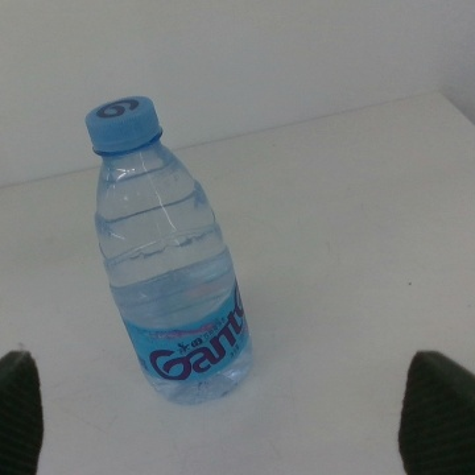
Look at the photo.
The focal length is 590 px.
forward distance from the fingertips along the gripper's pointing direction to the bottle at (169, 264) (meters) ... 0.161
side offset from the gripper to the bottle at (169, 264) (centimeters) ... left: 1.6
